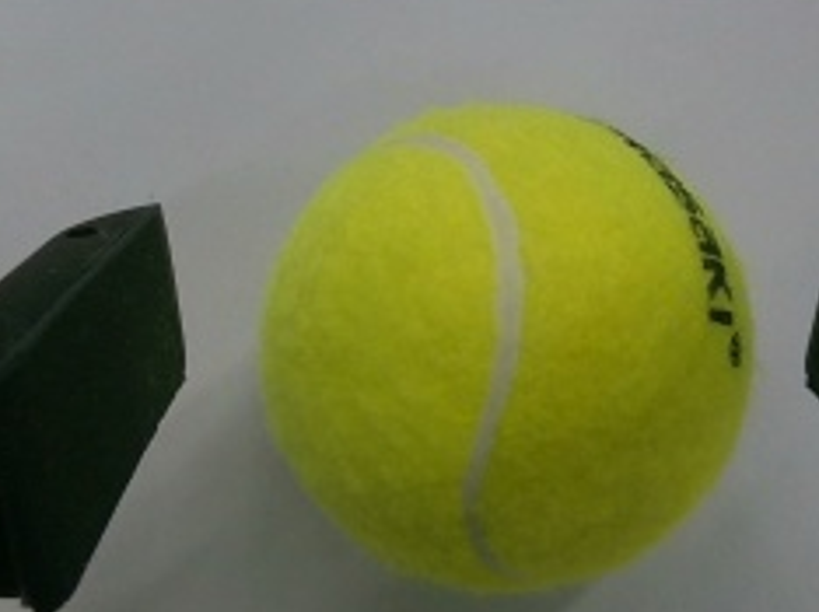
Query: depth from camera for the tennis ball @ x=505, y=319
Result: 3.0 inches
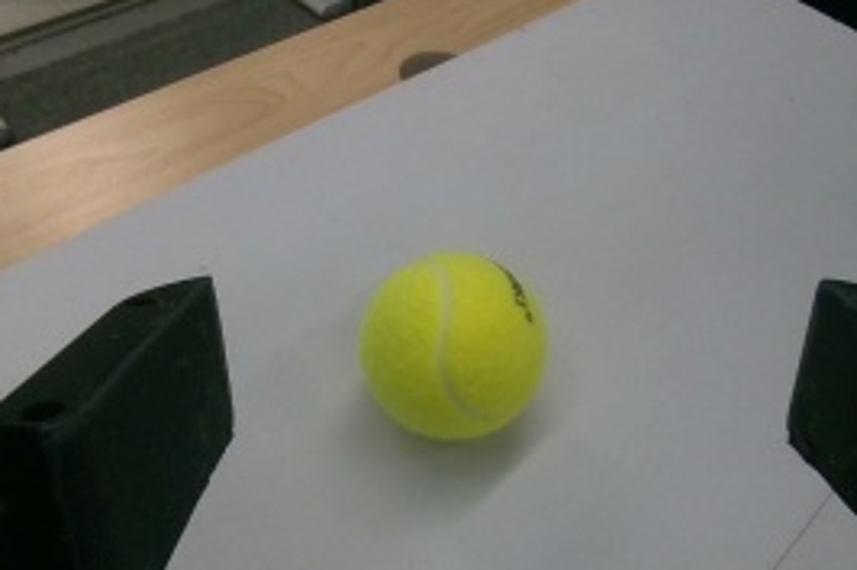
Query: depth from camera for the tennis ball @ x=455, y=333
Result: 8.8 inches
